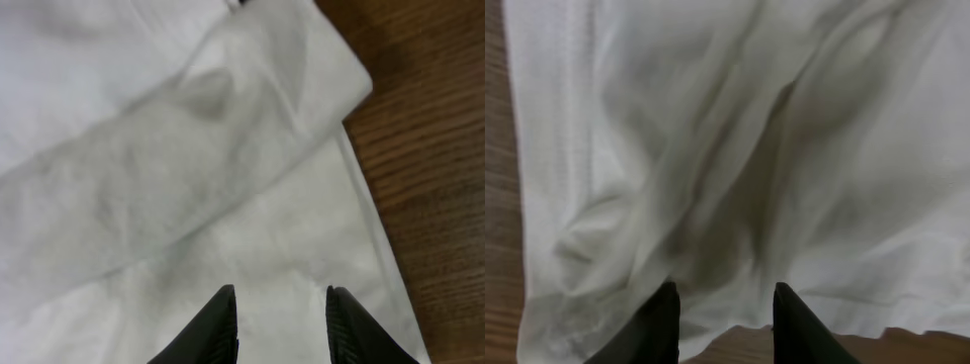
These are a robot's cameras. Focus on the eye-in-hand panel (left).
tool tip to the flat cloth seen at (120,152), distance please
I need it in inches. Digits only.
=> 3.4
